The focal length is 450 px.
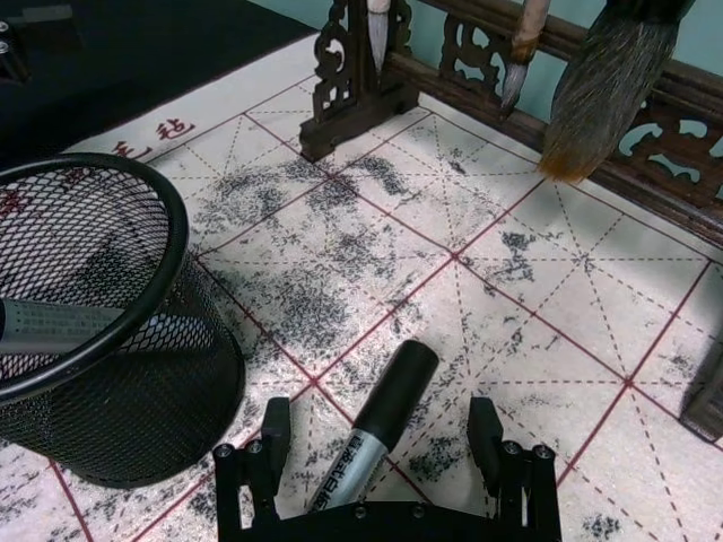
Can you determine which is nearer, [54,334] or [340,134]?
[54,334]

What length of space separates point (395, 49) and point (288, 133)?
0.09 metres

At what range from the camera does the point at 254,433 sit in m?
0.19

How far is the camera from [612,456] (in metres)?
0.18

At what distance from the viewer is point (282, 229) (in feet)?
0.84

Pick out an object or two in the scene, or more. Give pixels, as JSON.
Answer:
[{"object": "water-based marker", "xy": [390, 394]}]

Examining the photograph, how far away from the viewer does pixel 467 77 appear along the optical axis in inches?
9.07

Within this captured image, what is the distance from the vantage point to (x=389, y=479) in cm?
17.5

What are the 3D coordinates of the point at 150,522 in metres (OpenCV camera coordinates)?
(-0.079, 0.095, 0.167)

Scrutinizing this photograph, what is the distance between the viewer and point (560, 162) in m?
0.18

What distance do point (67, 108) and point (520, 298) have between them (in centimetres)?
34.9

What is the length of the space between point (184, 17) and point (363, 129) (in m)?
0.25

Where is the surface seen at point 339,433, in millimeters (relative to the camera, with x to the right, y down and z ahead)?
(-8, 68, 186)

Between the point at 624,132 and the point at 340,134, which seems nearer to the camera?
the point at 624,132

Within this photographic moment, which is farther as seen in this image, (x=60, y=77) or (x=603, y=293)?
(x=60, y=77)

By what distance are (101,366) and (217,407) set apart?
0.228ft

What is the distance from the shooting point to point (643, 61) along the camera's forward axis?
0.14 meters

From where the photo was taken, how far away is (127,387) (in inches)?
5.02
